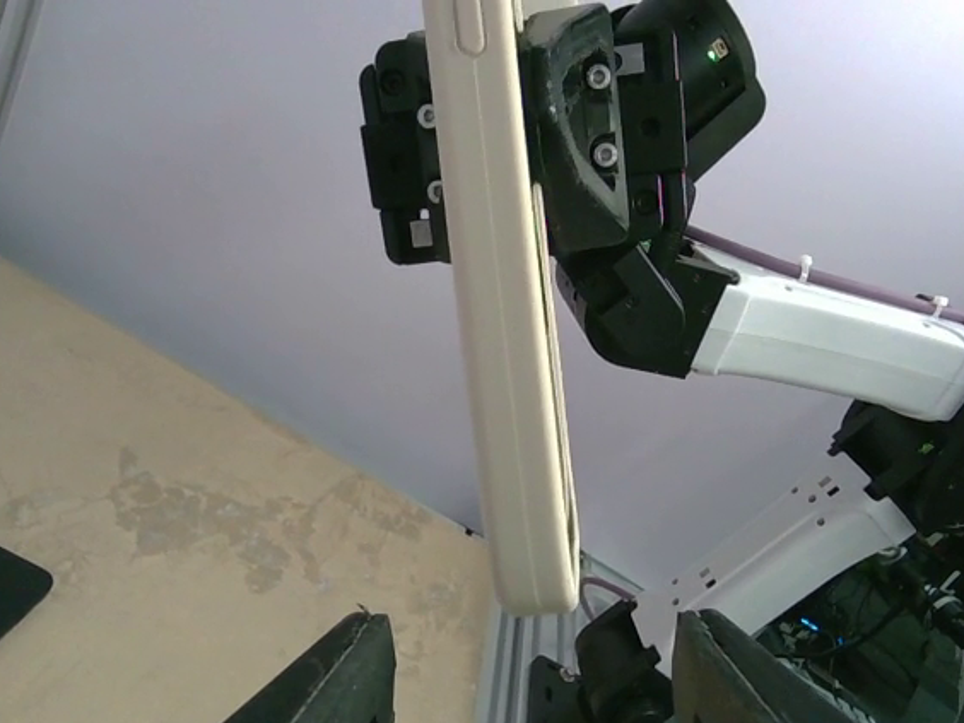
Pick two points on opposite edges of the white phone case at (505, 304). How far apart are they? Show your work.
Physical size: about 1.3 cm
Edges: (459, 310), (550, 299)
Apparent size = sqrt((550 - 459)^2 + (310 - 299)^2) = 92 px
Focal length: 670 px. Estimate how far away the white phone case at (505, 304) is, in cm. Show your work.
Depth = focal length * physical size / apparent size = 670 * 1.3 / 92 = 9.5 cm
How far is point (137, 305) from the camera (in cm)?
73.6
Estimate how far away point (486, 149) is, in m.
0.09
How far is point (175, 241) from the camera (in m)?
0.71
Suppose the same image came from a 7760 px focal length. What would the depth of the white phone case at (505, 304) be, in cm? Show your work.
Depth = focal length * physical size / apparent size = 7760 * 1.3 / 92 = 109.7 cm
